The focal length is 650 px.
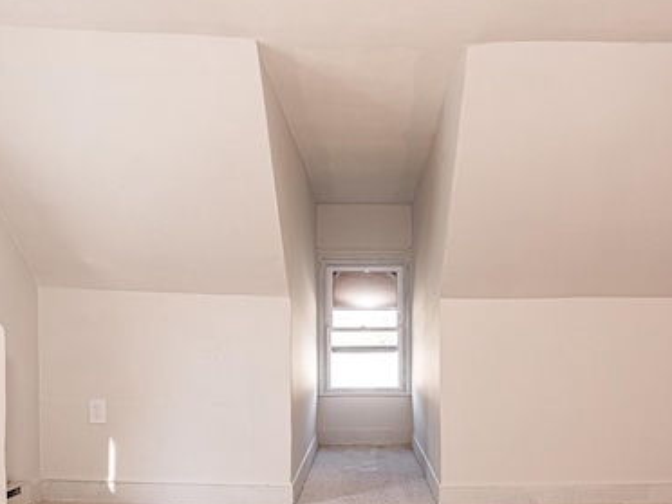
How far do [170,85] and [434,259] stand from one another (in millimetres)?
1743

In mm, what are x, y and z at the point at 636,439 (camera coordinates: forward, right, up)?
(3566, 1720, -1075)

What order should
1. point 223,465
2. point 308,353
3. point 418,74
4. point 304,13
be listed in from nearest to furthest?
1. point 304,13
2. point 418,74
3. point 223,465
4. point 308,353

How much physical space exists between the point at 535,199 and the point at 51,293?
9.04ft

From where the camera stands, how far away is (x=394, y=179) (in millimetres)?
4958

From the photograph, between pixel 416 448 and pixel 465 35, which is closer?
pixel 465 35

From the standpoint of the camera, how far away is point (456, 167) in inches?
120

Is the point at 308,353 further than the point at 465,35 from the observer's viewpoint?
Yes

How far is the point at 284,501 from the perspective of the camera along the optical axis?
3609 mm

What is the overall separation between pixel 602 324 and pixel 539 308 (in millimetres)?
389

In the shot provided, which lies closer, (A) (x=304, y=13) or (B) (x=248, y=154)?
(A) (x=304, y=13)

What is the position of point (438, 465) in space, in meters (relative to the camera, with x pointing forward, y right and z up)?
(3.68, 0.59, -1.22)

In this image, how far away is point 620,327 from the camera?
3.62 m

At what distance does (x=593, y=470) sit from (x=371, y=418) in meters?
2.34

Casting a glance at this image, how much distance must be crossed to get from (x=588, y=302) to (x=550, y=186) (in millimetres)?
890

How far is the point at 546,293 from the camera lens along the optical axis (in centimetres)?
360

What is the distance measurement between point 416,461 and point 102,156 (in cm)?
306

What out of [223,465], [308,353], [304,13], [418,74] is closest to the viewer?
[304,13]

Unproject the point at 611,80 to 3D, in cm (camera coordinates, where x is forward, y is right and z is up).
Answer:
(278, 122, 76)

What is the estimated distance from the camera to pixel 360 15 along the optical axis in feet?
8.22

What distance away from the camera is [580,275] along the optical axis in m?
3.51

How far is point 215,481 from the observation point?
12.1 ft

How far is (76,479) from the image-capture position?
3819 millimetres
